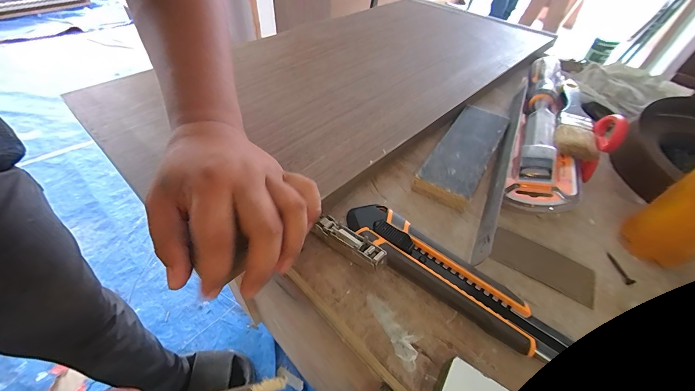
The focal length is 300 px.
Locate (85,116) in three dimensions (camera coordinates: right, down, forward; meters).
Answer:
(-0.289, -0.087, 0.330)

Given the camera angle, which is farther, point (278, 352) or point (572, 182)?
point (278, 352)

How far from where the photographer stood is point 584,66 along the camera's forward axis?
1.647ft

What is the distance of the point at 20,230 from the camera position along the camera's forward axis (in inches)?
14.60

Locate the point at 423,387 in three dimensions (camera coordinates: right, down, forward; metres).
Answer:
(0.050, 0.126, 0.196)

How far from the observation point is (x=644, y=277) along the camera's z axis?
0.257 meters

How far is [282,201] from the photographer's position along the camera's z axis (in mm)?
200

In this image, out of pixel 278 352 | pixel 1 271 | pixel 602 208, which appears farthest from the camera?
pixel 278 352

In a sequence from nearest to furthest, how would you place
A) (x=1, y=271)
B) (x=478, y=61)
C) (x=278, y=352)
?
1. (x=1, y=271)
2. (x=478, y=61)
3. (x=278, y=352)

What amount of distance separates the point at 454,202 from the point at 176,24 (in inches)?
11.96

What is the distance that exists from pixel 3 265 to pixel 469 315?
1.746ft

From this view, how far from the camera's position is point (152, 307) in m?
0.940

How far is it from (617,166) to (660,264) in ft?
0.417

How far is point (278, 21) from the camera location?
180.7 centimetres

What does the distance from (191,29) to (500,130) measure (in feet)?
1.129

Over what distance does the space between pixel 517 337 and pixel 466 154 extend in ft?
0.616

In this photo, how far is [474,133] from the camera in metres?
0.355

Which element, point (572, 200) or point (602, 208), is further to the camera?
point (602, 208)

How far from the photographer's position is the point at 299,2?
1.843 meters

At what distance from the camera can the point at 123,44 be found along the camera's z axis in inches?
86.93

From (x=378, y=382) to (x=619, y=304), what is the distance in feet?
0.666

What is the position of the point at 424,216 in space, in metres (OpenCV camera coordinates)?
(0.075, 0.021, 0.292)

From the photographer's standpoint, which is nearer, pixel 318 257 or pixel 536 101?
pixel 318 257
